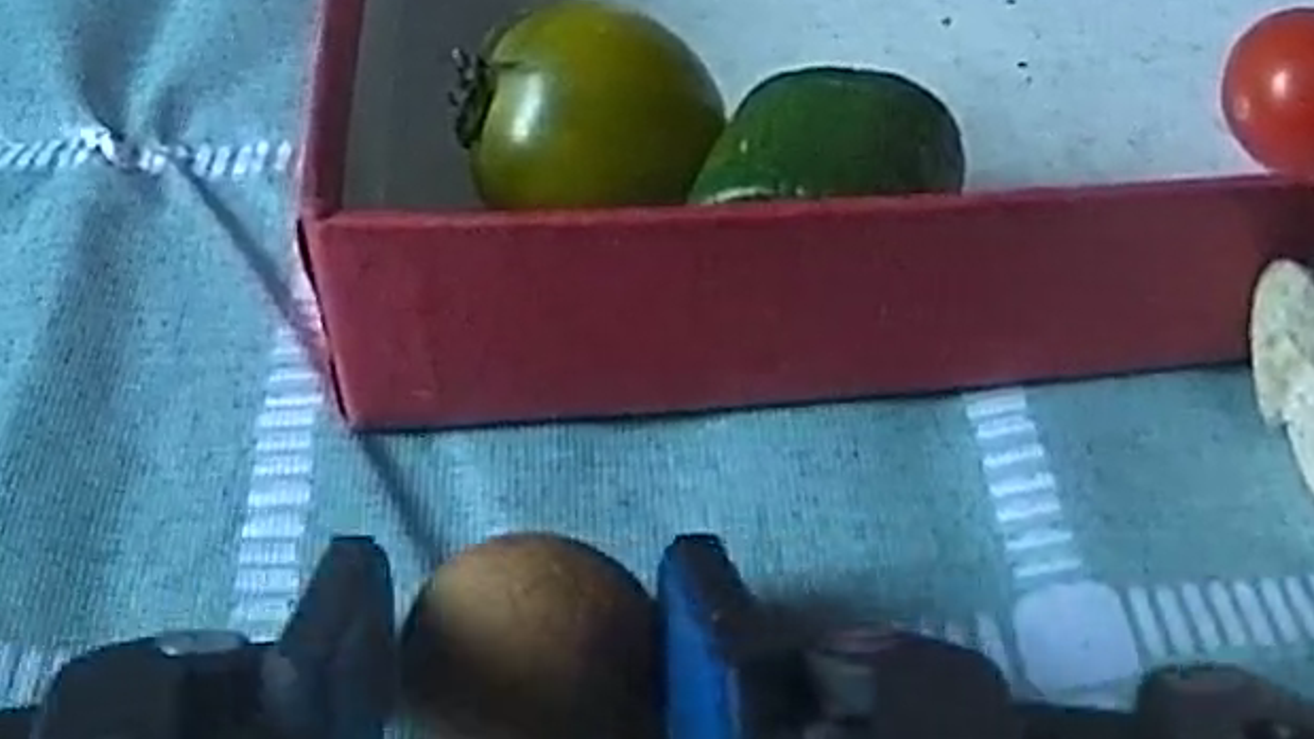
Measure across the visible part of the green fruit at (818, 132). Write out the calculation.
True size ≈ 3.0 cm
Edges: (720, 137), (955, 126)
Size in the image = √((955 - 720)² + (137 - 126)²) = 235 px
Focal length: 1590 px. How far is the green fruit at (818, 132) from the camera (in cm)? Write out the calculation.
Distance = focal length · true size / size in the image = 1590 · 3.0 / 235 = 20.3 cm
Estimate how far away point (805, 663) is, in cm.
10.7
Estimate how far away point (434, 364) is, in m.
0.189
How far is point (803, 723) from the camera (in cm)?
10.2
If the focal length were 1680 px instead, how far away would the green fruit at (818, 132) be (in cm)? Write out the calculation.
Distance = focal length · true size / size in the image = 1680 · 3.0 / 235 = 21.4 cm
